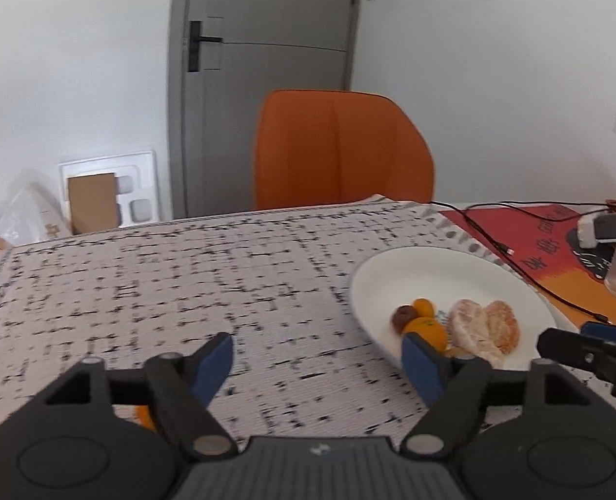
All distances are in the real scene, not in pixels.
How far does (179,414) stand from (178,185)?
167.1 centimetres

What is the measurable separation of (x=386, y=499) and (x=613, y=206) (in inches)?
30.30

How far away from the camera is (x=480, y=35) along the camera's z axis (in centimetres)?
89.4

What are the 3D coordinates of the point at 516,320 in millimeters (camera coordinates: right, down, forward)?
(195, 66, 298)

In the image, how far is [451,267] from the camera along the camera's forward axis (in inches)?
14.97

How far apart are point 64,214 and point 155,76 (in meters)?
0.731

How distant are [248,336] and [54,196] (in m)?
1.587

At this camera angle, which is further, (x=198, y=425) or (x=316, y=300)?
(x=316, y=300)

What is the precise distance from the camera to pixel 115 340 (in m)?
0.272

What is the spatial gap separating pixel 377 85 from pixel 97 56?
123.2 centimetres

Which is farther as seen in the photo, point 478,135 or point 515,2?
point 478,135

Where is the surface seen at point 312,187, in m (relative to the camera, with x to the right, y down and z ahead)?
(0.010, -0.136, 0.786)

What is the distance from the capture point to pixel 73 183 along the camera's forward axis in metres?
1.351

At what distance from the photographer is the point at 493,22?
32.82 inches

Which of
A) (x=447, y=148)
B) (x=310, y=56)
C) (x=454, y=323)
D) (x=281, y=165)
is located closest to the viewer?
(x=454, y=323)

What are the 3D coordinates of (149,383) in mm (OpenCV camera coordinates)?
(-40, 33, 82)

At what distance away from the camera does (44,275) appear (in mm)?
336

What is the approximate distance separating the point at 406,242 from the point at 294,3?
145.3cm

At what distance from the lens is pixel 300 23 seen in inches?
56.71

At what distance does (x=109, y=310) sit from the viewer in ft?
0.999

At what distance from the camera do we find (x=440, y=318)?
0.331 metres

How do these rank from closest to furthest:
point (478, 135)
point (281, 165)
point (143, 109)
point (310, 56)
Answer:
point (281, 165), point (478, 135), point (143, 109), point (310, 56)

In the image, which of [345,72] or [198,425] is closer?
[198,425]
